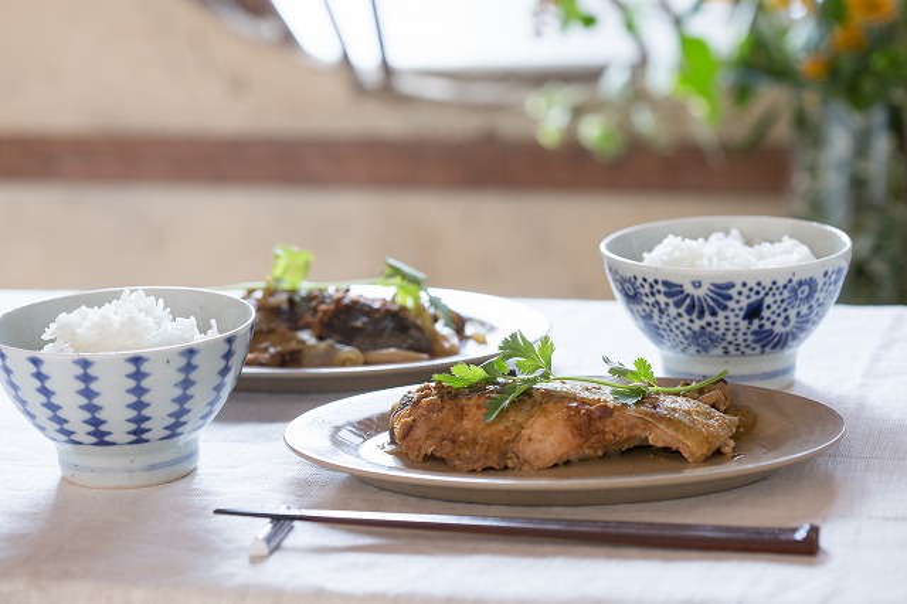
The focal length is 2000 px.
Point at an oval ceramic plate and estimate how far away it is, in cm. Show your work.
Location: (569, 482)
Endpoints: (296, 453), (836, 440)
Span in pixels = sqrt((836 - 296)^2 + (453 - 440)^2) = 540 px
Actual span ≈ 21.8 cm
Depth = focal length * actual span / span in pixels = 2000 * 21.8 / 540 = 80.7 cm
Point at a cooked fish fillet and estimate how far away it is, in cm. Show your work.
Location: (553, 426)
Endpoints: (391, 426), (734, 426)
Span in pixels = 734 - 391 = 343 px
Actual span ≈ 13.8 cm
Depth = focal length * actual span / span in pixels = 2000 * 13.8 / 343 = 80.5 cm
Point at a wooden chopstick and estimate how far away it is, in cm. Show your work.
Location: (576, 530)
Endpoints: (218, 509), (818, 543)
Span in pixels = sqrt((818 - 218)^2 + (543 - 509)^2) = 601 px
Actual span ≈ 22.3 cm
Depth = focal length * actual span / span in pixels = 2000 * 22.3 / 601 = 74.2 cm
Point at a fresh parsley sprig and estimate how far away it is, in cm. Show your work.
Location: (543, 372)
Endpoints: (435, 375), (722, 377)
Span in pixels = sqrt((722 - 435)^2 + (377 - 375)^2) = 287 px
Actual span ≈ 11.9 cm
Depth = focal length * actual span / span in pixels = 2000 * 11.9 / 287 = 82.9 cm
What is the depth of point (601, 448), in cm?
80.7
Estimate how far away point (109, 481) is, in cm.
83.2
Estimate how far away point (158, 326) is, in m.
0.857
